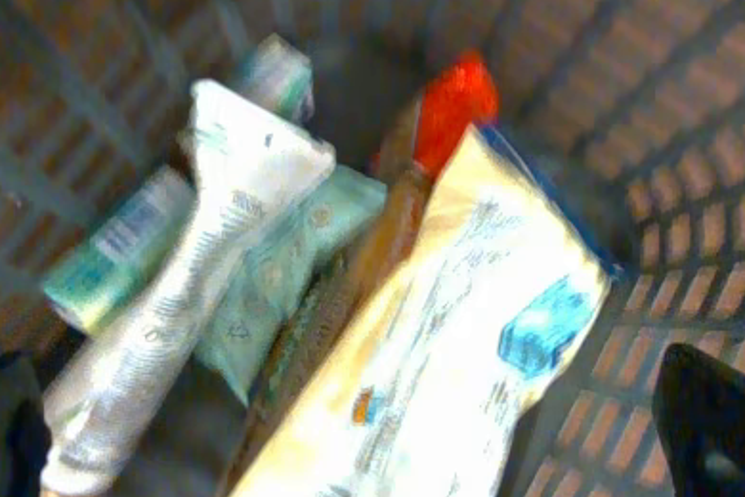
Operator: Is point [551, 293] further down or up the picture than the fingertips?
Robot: In the picture, point [551, 293] appears further up.
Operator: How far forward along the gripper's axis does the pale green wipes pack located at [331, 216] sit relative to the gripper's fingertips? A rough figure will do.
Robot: Approx. 19cm.
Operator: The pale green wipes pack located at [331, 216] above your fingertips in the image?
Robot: Yes.
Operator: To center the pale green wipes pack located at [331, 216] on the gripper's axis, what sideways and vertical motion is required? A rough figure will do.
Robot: Go 1cm left and 8cm down.
